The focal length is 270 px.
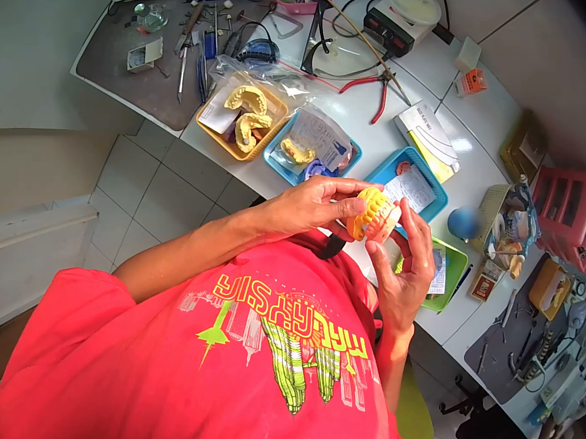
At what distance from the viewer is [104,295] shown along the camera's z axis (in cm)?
22.9

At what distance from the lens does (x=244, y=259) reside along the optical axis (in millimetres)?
312

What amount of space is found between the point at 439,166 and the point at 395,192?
108 mm

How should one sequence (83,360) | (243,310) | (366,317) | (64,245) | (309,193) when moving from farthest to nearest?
(64,245)
(366,317)
(309,193)
(243,310)
(83,360)

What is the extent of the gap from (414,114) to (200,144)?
0.436 m

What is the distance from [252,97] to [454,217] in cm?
45.3

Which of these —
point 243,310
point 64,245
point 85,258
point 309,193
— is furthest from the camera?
point 85,258

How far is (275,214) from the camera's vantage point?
0.282 metres

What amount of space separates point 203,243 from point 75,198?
1932 mm

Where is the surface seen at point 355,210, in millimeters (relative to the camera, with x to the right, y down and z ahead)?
(68, -10, 281)

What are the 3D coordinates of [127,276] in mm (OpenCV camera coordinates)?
(-210, 71, 286)

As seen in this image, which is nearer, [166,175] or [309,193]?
[309,193]

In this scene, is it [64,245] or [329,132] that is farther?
[64,245]

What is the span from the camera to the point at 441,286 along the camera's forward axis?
46.5 centimetres

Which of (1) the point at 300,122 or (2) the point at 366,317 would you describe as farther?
(1) the point at 300,122

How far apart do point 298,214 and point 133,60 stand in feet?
1.808

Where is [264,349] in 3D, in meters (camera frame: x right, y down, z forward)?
(-0.020, 0.103, 0.192)

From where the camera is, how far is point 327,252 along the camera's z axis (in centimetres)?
38.0

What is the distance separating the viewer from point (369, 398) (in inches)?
8.29

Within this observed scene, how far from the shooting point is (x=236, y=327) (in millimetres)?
198

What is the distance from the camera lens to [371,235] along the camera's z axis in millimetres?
293

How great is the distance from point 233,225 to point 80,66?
73.6 centimetres

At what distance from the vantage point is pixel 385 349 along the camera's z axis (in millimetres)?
307
